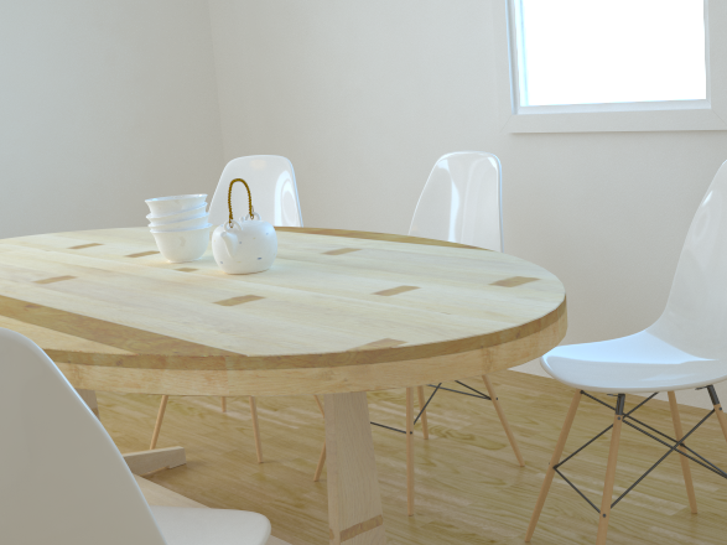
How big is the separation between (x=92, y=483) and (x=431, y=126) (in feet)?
10.1

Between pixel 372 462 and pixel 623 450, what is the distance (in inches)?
49.4

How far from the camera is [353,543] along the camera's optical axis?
2189mm

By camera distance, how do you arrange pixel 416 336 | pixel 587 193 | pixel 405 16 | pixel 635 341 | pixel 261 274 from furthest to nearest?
pixel 405 16, pixel 587 193, pixel 635 341, pixel 261 274, pixel 416 336

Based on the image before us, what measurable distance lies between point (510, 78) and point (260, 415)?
147 cm

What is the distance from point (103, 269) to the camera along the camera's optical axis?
8.83 ft

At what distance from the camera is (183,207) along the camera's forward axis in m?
2.64

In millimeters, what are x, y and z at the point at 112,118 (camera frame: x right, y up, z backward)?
(-1134, 697, -4981)

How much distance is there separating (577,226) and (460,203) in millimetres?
722

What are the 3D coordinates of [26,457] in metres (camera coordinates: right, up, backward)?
(-0.40, -0.22, -1.32)

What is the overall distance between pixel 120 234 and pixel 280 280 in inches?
44.6

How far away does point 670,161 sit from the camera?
3434mm

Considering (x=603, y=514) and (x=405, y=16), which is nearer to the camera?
(x=603, y=514)

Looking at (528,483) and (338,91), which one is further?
(338,91)

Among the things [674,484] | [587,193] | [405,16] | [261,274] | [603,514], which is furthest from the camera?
[405,16]

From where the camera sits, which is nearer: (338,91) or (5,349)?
(5,349)

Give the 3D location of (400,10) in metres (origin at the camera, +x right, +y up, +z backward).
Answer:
(0.15, 1.02, -4.25)

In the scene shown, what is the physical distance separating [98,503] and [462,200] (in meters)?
2.03

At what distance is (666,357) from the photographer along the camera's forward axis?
249 centimetres

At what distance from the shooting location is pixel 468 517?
283 cm

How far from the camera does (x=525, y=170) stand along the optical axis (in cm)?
390

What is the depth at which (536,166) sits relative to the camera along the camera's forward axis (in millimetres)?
3861

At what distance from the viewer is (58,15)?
15.7 feet
